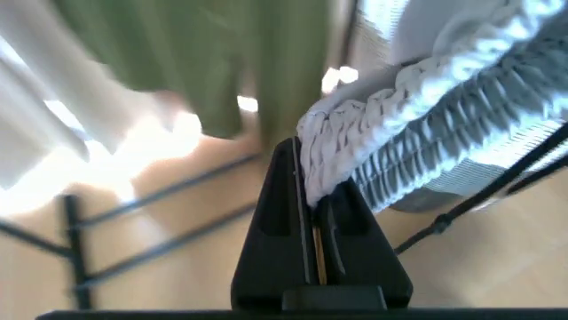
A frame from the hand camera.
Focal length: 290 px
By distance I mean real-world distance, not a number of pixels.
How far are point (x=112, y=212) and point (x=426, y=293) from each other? around 89.9 centimetres
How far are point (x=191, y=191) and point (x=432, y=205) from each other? around 69.5 centimetres
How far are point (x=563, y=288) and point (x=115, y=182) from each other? around 128.5 centimetres
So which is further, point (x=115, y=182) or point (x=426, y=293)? point (x=115, y=182)
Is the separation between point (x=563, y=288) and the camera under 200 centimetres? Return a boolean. true
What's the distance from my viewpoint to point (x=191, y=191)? around 88.0 centimetres
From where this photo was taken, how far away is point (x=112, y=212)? around 84.3 centimetres
